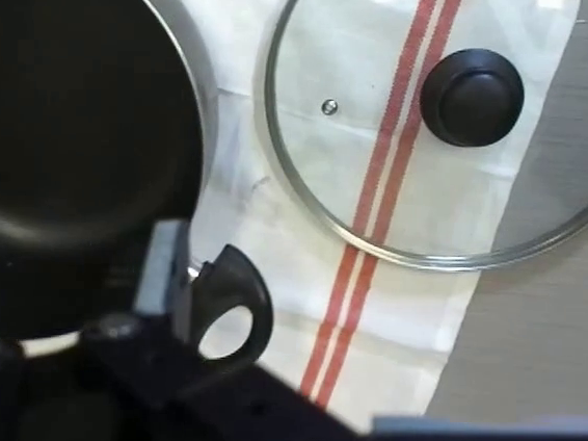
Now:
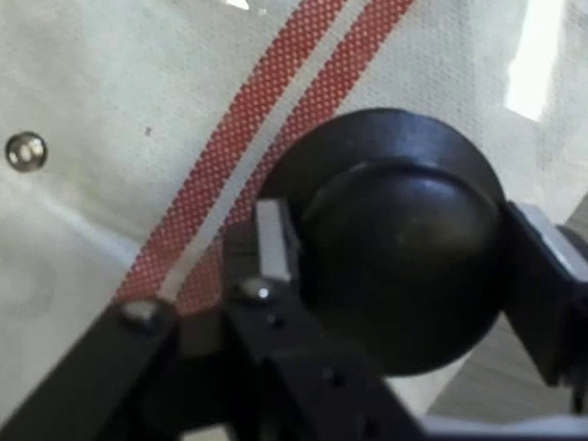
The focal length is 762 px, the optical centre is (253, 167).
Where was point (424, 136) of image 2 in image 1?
[478, 57]
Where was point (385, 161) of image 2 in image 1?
[464, 70]
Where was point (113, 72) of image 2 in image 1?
[348, 67]
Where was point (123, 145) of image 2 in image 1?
[360, 94]
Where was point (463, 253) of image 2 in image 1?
[495, 100]
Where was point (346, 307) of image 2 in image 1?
[460, 129]
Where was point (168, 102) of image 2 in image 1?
[373, 72]
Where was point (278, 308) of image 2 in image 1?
on the gripper
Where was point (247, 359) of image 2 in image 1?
on the gripper
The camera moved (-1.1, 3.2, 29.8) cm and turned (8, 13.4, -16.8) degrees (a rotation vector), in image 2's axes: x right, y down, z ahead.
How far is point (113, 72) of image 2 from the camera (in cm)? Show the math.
In image 1: (348, 67)
Lens distortion: small
With the camera's turn undone = (348, 67) rotated by (-8, -13.4, 16.8) degrees = (180, 179)
Shift in y = 179 − 72 = 107 px
Pixels from centre = 179 − 167 = 12 px
Depth = (focal length × move down − pixels from centre × move ahead) ÷ shift = (762 × 3.2 − 12 × 29.8) ÷ 107 = (2438.4 − 357.6) ÷ 107 = 2080.8 ÷ 107 = 19.4 cm
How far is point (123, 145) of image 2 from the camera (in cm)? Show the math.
In image 1: (360, 94)
Lens distortion: small
With the camera's turn undone = (360, 94) rotated by (-8, -13.4, 16.8) degrees = (184, 208)
Shift in y = 208 − 145 = 63 px
Pixels from centre = 208 − 167 = 41 px
Depth = (focal length × move down − pixels from centre × move ahead) ÷ shift = (762 × 3.2 − 41 × 29.8) ÷ 63 = (2438.4 − 1221.8) ÷ 63 = 1216.6 ÷ 63 = 19.3 cm
